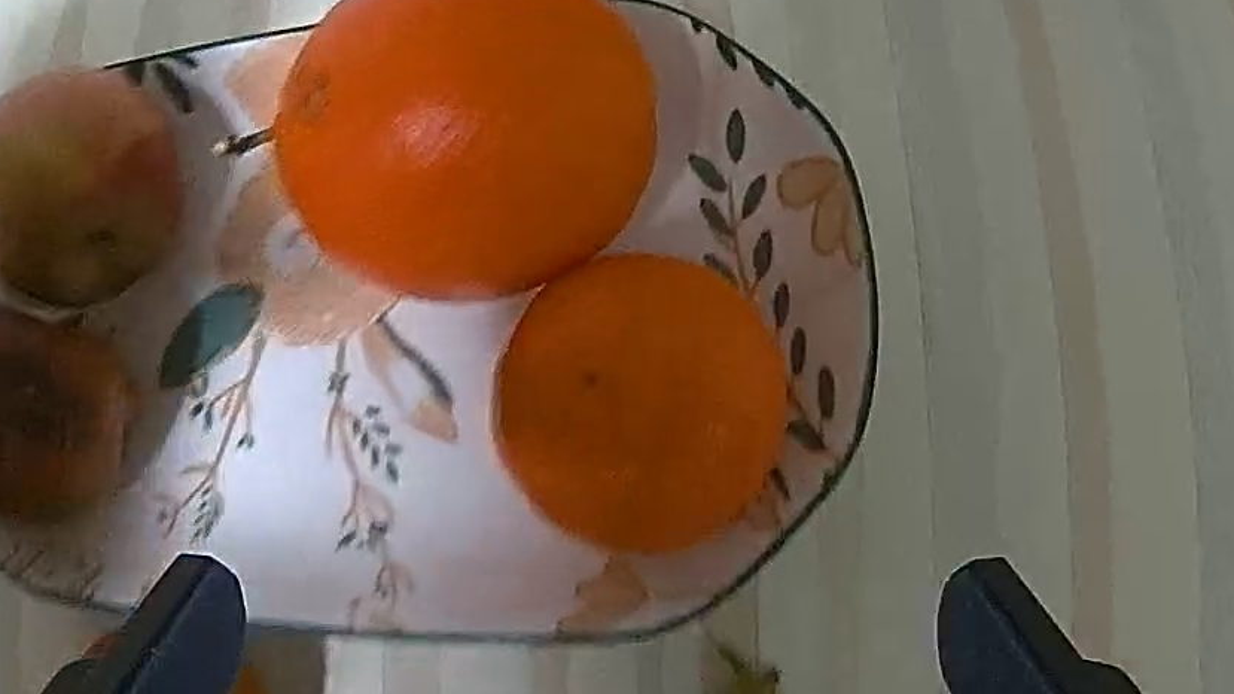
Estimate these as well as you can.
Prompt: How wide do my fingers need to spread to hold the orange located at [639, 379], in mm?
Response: 58 mm.

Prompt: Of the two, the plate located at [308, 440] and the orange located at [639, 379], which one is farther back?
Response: The plate.

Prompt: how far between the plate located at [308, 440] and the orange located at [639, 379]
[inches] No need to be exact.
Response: 4 in.

